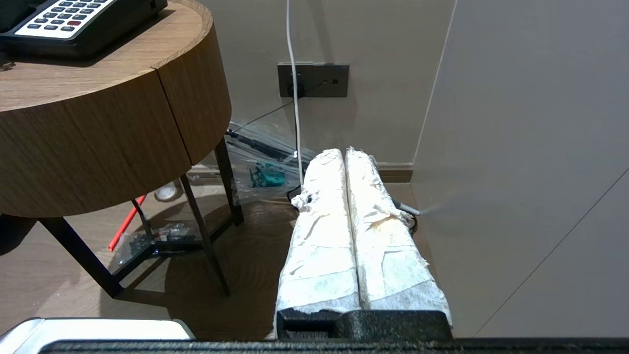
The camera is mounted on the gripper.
Which is the more faraway one, the point at (396, 167) or the keys near (60, 16)? Use a full sentence.
Answer:
Between the keys near (60, 16) and the point at (396, 167), the one that lies farther from the camera is the point at (396, 167).
Compute the norm of the vector from the point at (379, 21) to the keys near (60, 16). Use a full sentence.
Answer:
The actual distance between the point at (379, 21) and the keys near (60, 16) is close to 56.2 cm.
In this image, which is closer: the point at (97, 72) or the point at (530, 333)? Use a full sentence.
Answer:
Comparing the point at (97, 72) and the point at (530, 333), the smaller distance from the camera belongs to the point at (97, 72).
Tell me if the point at (457, 250) is nearer to the camera than 90 cm. Answer yes or no.
Answer:
yes
